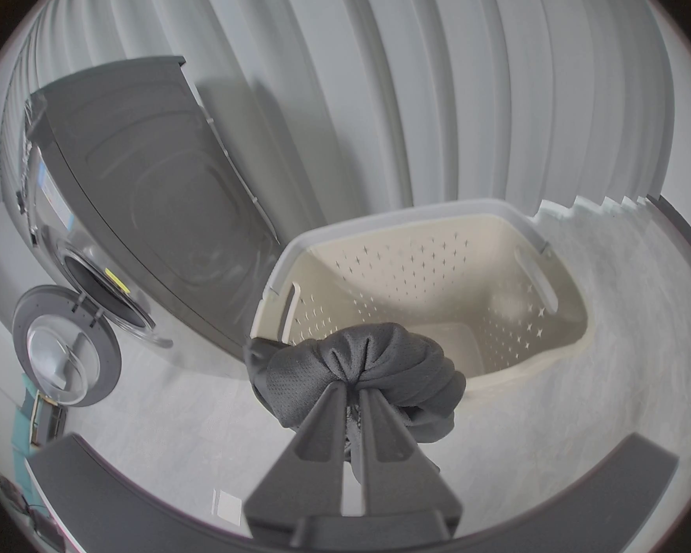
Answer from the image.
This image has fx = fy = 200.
What's the z-distance of the spot at pixel (233, 139) from the camera, in centimetres? Answer: 52.3
What's the z-distance of the spot at pixel (411, 102) from the camera, in centimetres? Answer: 46.9
What's the z-distance of the spot at pixel (338, 127) from the camera, in centimetres? Answer: 57.2
